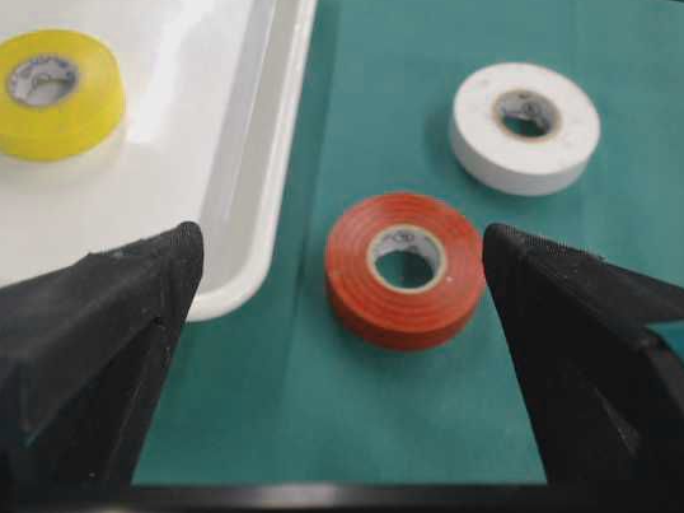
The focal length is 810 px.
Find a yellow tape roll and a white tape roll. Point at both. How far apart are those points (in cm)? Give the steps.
Yellow tape roll: pixel (45, 93), depth: about 42.3 cm
White tape roll: pixel (525, 129), depth: about 43.7 cm
Difference across the image: about 25.6 cm
Depth difference = 43.7 - 42.3 = 1.4 cm
Total distance = sqrt(difference across the image^2 + depth difference^2) = sqrt(25.6^2 + 1.4^2) = 25.6 cm
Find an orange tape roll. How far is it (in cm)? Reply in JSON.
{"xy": [396, 317], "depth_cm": 34.7}
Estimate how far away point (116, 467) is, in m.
0.12
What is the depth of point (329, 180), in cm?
41.1
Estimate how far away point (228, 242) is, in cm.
38.1
